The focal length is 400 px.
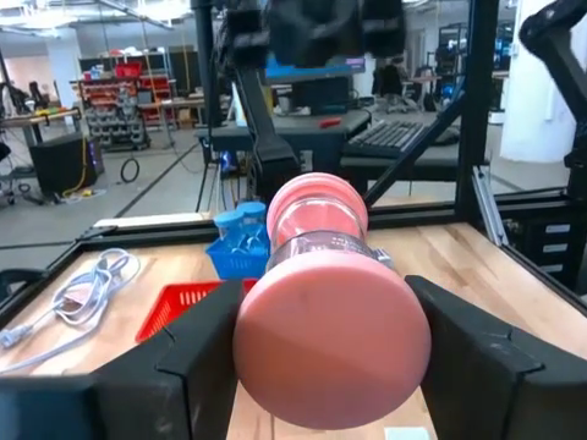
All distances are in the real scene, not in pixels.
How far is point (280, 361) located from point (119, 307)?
0.521 m

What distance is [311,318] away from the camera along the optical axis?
80 millimetres

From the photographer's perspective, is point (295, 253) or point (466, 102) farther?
point (466, 102)

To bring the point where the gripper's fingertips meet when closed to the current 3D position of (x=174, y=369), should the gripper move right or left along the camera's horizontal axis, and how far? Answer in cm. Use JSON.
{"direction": "left", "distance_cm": 2.7}

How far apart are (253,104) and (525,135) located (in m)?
4.096

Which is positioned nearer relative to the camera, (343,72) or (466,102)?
(466,102)

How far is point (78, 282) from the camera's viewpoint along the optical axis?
0.571 meters

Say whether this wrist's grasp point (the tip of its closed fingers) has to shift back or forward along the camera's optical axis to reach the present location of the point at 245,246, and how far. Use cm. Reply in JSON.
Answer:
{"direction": "forward", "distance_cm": 45.9}

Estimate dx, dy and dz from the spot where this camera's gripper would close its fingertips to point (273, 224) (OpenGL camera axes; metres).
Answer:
(-0.016, 0.019, -0.033)

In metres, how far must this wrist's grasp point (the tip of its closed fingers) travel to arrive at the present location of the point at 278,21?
0.340

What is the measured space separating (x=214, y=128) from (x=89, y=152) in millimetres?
3763

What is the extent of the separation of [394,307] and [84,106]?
5.569m

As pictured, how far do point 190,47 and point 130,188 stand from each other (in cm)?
203.5

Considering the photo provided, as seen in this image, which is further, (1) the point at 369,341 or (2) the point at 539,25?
(2) the point at 539,25

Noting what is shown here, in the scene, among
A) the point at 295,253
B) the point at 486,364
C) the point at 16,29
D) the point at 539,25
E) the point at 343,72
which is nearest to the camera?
the point at 486,364

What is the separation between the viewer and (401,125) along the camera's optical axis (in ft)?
4.081

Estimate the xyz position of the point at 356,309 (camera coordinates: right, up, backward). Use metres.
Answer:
(0.013, -0.018, -0.080)

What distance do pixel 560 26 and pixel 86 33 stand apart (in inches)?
207.81

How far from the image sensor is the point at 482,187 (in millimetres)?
686

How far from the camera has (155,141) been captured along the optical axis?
5.431m

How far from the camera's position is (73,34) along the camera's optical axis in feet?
15.161

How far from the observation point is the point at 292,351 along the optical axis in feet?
0.266

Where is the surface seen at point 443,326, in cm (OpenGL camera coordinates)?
(3.0, -2.2, -8.0)

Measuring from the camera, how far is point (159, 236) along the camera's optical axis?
73.5 cm

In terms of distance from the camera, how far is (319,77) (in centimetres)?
121.5

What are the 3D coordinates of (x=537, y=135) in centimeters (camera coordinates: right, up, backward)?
(239.5, 83.4, -389.0)

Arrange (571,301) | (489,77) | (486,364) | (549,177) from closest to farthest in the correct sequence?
(486,364) < (571,301) < (489,77) < (549,177)
